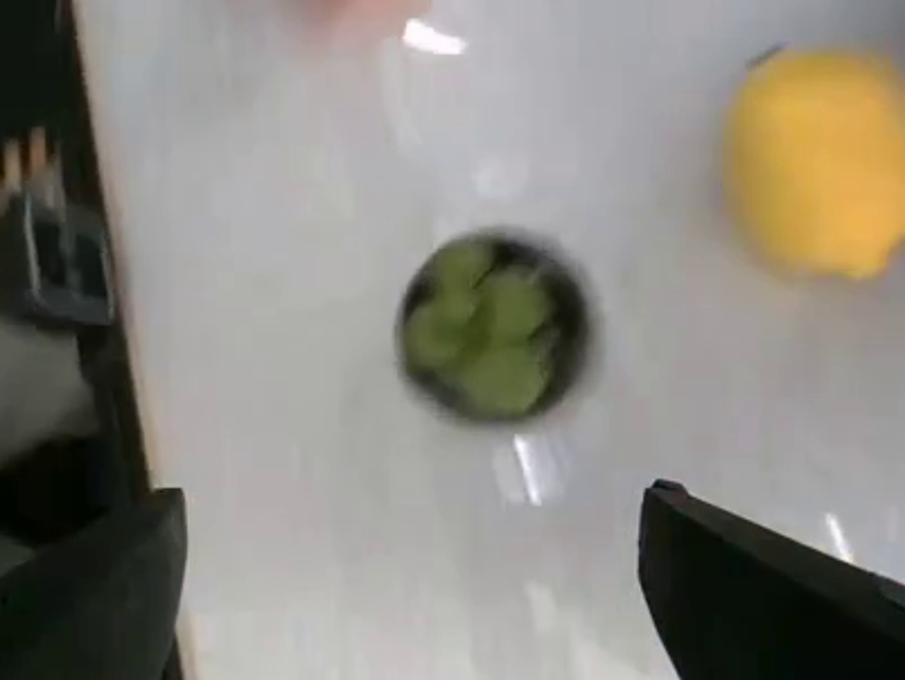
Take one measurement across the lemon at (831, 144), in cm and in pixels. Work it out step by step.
Physical span: about 6.2 cm
Endpoints: (831, 53), (831, 272)
Span in pixels = 272 - 53 = 219 px
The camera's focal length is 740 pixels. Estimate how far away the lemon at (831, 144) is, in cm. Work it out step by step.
Distance from the camera = focal length * physical span / span in pixels = 740 * 6.2 / 219 = 20.9 cm
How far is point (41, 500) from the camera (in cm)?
62.5
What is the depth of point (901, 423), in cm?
22.4
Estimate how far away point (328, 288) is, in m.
0.293
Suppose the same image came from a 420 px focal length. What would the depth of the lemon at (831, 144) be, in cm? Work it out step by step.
Distance from the camera = focal length * physical span / span in pixels = 420 * 6.2 / 219 = 11.9 cm
